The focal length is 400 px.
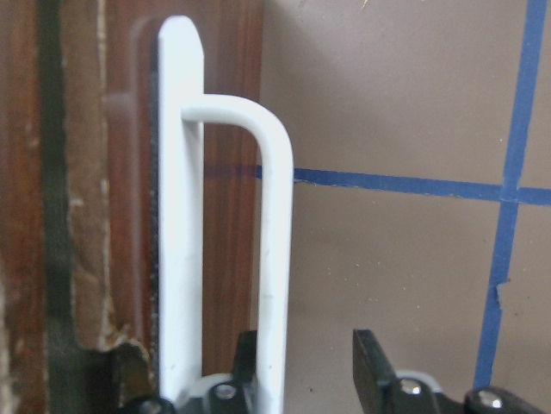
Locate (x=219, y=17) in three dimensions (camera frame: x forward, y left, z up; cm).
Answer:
(18.8, 2.9, 8.8)

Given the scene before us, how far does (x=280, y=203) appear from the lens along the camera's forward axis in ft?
0.440

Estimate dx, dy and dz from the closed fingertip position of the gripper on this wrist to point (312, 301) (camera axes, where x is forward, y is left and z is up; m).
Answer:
(0.118, -0.011, -0.008)

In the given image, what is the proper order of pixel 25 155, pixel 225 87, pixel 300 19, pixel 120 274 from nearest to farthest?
1. pixel 25 155
2. pixel 120 274
3. pixel 225 87
4. pixel 300 19

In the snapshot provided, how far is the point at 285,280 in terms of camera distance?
0.138 meters

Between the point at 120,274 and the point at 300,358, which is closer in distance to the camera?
the point at 120,274

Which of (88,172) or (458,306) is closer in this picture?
(88,172)

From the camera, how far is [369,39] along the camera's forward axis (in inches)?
9.72

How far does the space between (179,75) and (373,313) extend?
7.85 inches

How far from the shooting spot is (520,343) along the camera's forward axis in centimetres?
24.4

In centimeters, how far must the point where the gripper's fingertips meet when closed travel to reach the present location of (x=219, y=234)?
7.8

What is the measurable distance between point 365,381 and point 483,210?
0.490 ft

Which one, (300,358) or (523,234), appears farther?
(300,358)

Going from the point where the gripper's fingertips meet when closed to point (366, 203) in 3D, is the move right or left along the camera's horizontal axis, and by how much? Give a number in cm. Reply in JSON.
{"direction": "right", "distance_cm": 4.5}

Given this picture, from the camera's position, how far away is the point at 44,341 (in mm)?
107

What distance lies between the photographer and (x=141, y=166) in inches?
5.09

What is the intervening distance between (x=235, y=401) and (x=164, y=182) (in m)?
0.074

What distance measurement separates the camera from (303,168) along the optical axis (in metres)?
0.268

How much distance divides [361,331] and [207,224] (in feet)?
0.280

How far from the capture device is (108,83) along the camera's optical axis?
11.4cm

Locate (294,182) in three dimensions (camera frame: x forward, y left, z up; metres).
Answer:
(0.271, -0.010, 0.015)

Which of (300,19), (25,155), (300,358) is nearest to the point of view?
(25,155)

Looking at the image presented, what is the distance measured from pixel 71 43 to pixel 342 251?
0.203m

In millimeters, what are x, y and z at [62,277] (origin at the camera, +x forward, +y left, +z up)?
(110, 60, -20)

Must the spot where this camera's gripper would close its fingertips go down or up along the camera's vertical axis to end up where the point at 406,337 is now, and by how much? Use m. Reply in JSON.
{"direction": "down", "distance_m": 0.028}

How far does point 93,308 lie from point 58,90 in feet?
0.205

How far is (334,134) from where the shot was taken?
0.852 ft
